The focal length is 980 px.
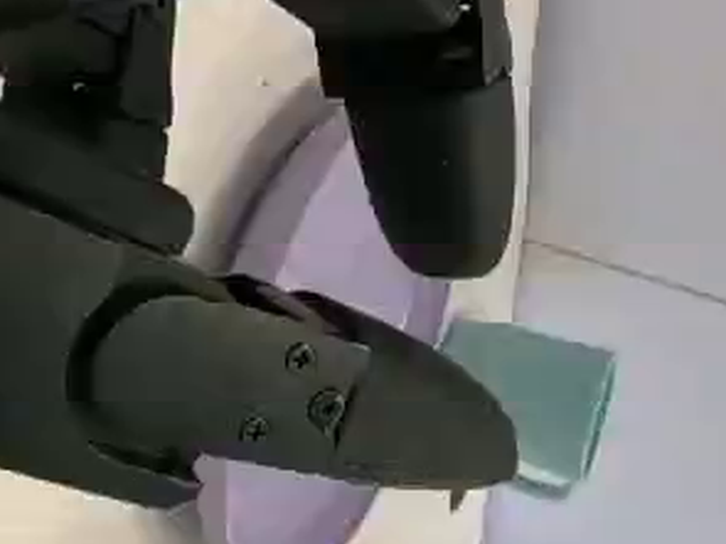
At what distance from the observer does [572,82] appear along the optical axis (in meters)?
0.617

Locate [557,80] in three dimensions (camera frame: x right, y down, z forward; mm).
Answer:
(126, -125, 621)

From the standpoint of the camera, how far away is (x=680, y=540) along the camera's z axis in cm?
76.1

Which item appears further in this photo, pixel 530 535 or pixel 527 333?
pixel 530 535

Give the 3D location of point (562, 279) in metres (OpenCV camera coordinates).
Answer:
(0.143, 0.004, 0.702)

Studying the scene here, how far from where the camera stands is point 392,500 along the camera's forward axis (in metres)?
0.587

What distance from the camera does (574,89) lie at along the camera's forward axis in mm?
618

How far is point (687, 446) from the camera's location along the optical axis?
71.4 centimetres

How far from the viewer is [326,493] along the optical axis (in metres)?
0.426

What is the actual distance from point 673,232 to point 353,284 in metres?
0.310

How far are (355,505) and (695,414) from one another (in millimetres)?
357

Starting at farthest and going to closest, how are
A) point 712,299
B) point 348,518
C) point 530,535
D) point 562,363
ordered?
point 530,535 → point 712,299 → point 562,363 → point 348,518

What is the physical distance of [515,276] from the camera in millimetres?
719

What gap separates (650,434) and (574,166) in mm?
217

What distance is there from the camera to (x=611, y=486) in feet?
2.542

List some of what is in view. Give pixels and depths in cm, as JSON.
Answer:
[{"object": "cup", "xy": [537, 402], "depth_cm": 55.3}]

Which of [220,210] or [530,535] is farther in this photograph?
[530,535]

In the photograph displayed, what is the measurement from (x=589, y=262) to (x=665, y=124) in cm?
12.3
